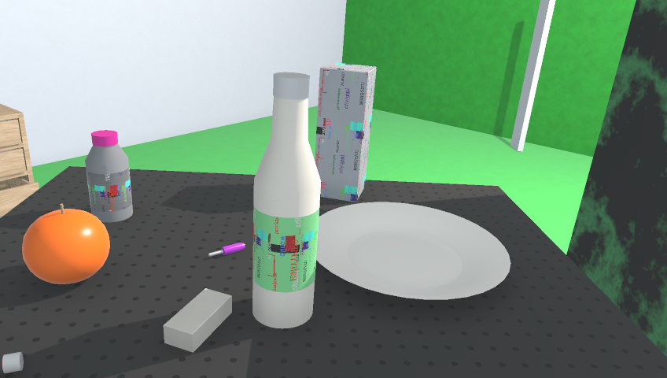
distance camera the plug at 229,250
Give it in centimetres. Leave out the unit. -> 58.6
How far is the plug at 229,250 from pixel 270,223? Give it in centimetres. Leave out the unit. -> 17.5
Is the plate at 410,250 at a shallower depth than the bottle at 286,212? -> No.
Estimate the distance between the camera and the block at 197,320. Give it in centimetres. Leave out the unit. -> 43.9
